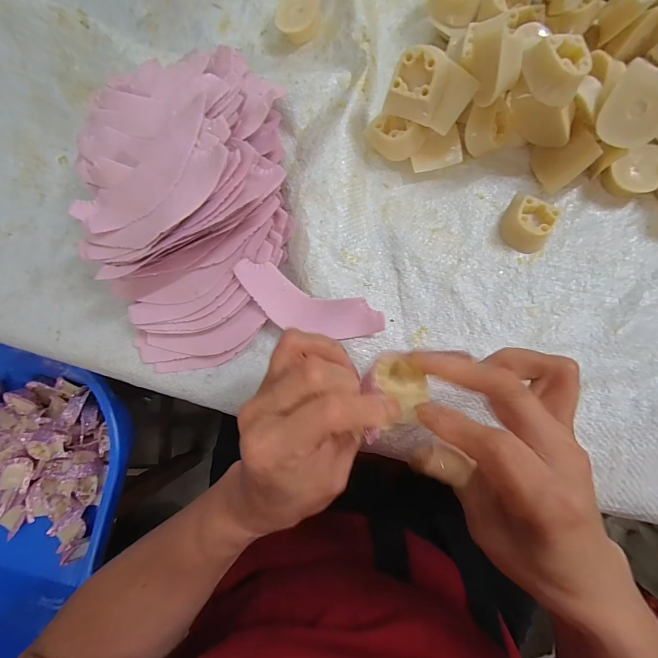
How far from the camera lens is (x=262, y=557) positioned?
0.298m

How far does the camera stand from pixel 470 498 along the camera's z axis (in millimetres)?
163

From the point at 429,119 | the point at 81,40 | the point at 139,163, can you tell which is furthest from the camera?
the point at 81,40

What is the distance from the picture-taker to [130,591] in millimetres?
210

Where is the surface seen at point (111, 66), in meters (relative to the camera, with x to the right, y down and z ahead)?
(-0.180, -0.217, 0.277)

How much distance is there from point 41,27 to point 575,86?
412 millimetres

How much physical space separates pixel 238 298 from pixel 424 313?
0.145m

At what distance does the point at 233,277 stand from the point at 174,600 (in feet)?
0.694

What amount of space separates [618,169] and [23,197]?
490 millimetres

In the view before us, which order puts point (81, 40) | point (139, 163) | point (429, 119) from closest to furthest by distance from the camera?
point (139, 163) < point (429, 119) < point (81, 40)

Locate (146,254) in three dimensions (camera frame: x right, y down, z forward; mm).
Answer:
(-119, -49, 218)

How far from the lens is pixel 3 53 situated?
28.2cm

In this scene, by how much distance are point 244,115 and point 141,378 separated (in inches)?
8.49

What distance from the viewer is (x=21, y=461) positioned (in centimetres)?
47.3

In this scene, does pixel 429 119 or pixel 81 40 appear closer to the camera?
pixel 429 119

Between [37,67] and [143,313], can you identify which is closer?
[143,313]

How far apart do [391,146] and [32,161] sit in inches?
12.48

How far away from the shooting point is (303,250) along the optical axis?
26.0 centimetres

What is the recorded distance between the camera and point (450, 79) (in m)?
0.239

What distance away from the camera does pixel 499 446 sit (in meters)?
0.136

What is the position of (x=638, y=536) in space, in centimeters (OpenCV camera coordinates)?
(69.8, 46.8, 75.6)

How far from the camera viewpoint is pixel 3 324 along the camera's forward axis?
27.9 cm

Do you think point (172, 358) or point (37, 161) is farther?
point (37, 161)
